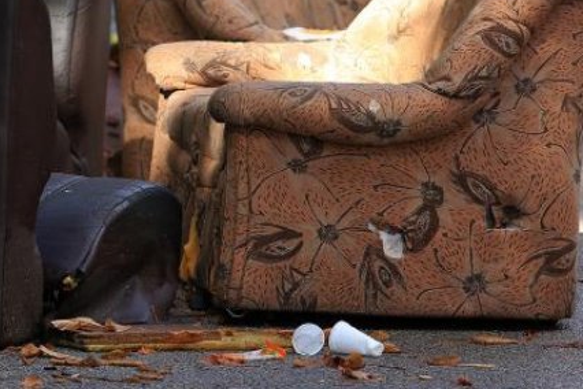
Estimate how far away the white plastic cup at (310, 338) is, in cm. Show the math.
Edges: (290, 340), (325, 340)
Actual span ~ 8.3 cm
Span in pixels = 325 - 290 = 35 px
Focal length ~ 4360 px
Depth = focal length * actual span / span in pixels = 4360 * 8.3 / 35 = 1033.9 cm
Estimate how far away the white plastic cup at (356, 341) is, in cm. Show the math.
Edges: (327, 341), (384, 345)
Actual span ~ 13.8 cm
Span in pixels = sqrt((384 - 327)**2 + (345 - 341)**2) = 57 px
Depth = focal length * actual span / span in pixels = 4360 * 13.8 / 57 = 1055.6 cm
